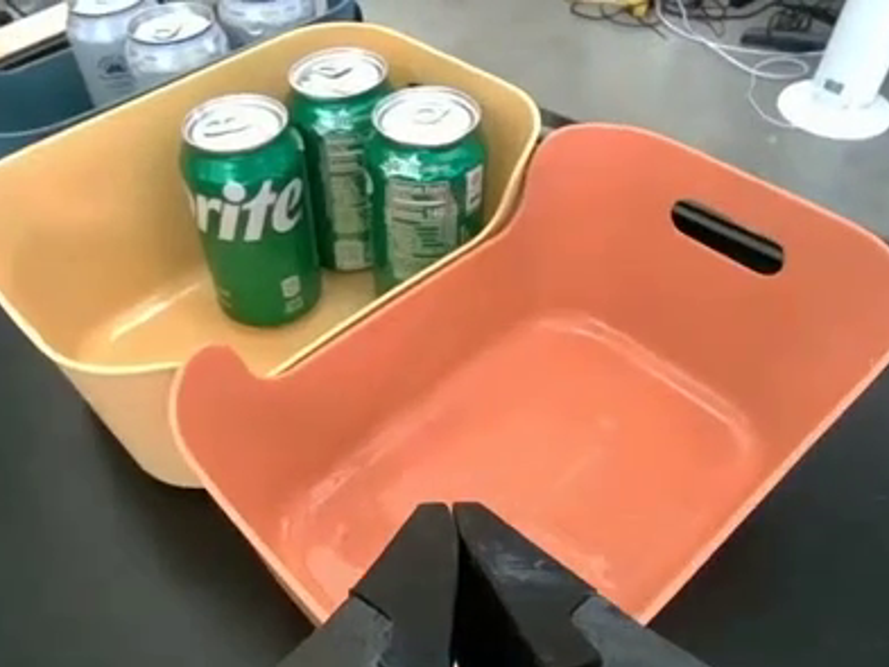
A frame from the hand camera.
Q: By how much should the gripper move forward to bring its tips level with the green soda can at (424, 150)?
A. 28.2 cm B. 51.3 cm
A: A
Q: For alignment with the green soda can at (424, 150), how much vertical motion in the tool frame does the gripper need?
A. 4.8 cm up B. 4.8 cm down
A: A
